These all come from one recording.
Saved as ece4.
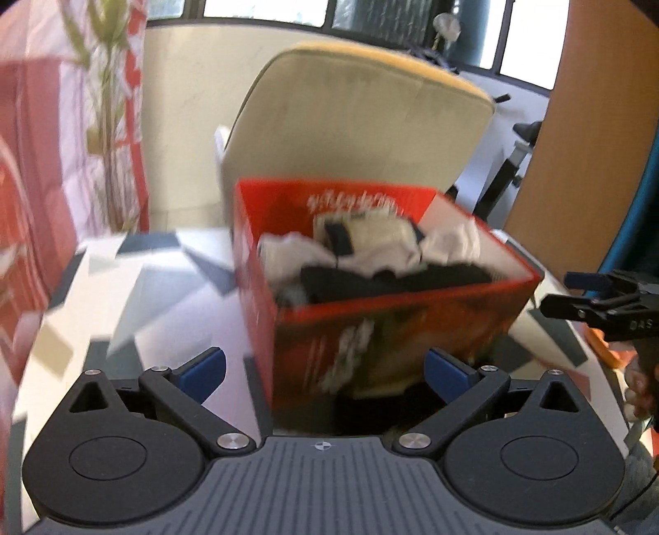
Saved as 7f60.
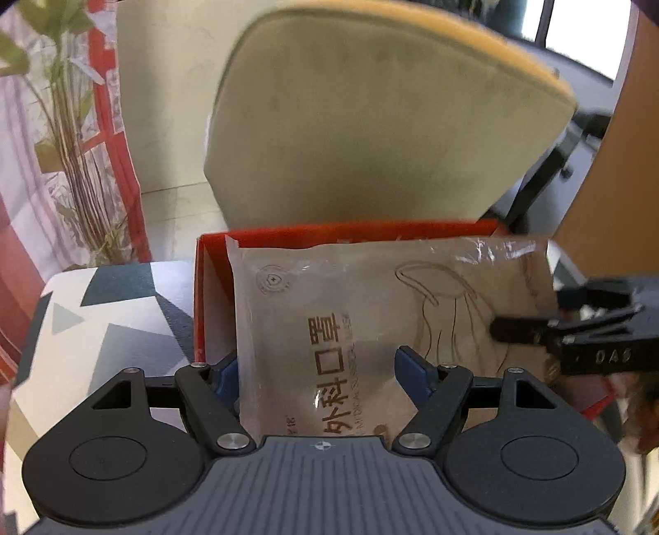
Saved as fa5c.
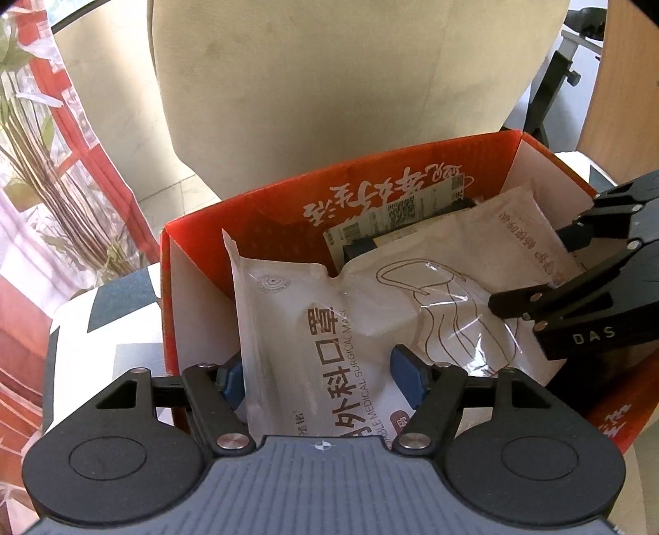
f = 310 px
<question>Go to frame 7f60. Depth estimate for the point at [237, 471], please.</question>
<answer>approx. 0.050 m</answer>
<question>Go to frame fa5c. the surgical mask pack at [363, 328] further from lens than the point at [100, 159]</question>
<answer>no</answer>
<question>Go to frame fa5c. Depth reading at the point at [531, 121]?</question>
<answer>approx. 0.795 m</answer>
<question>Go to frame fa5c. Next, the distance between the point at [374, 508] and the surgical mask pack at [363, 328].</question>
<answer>approx. 0.125 m</answer>
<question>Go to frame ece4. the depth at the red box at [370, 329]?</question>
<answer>approx. 0.224 m</answer>
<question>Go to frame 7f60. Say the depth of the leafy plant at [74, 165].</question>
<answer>approx. 0.361 m</answer>
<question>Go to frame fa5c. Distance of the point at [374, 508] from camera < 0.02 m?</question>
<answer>no</answer>
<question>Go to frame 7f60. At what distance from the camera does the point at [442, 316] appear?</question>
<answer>approx. 0.180 m</answer>
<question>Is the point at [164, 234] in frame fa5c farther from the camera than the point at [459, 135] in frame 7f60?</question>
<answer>no</answer>
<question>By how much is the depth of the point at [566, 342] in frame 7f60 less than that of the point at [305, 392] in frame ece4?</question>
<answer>0.130 m</answer>
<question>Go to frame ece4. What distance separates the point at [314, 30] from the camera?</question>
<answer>approx. 1.296 m</answer>
